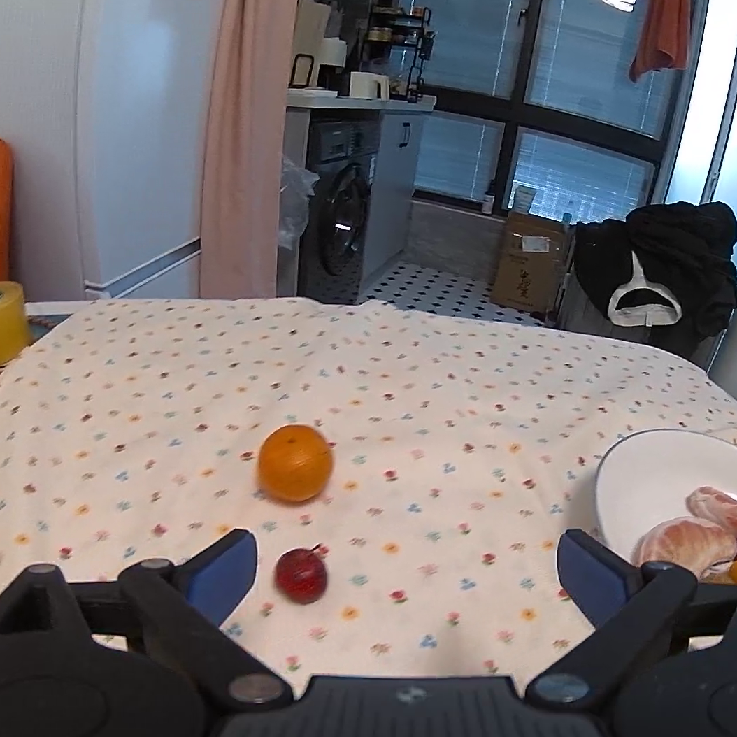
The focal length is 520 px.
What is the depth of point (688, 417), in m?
0.438
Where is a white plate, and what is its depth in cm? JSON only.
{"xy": [649, 474], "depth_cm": 31.8}
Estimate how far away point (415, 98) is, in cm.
235.2
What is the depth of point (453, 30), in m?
2.241
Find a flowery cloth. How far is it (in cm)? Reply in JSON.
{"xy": [113, 445], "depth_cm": 29.4}
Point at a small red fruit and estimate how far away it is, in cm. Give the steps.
Position in the image: (300, 572)
Edges: (282, 555), (322, 594)
Span in the image = sqrt((322 - 282)^2 + (594 - 555)^2) = 56 px
True span ≈ 2.6 cm
Depth = focal length * true span / span in the image = 520 * 2.6 / 56 = 24.1 cm
